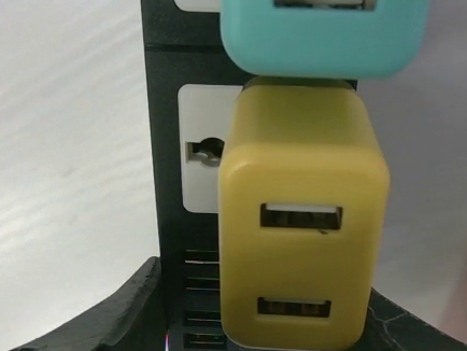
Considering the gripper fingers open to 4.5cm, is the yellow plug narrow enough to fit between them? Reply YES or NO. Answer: YES
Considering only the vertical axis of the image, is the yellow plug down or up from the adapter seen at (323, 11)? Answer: down
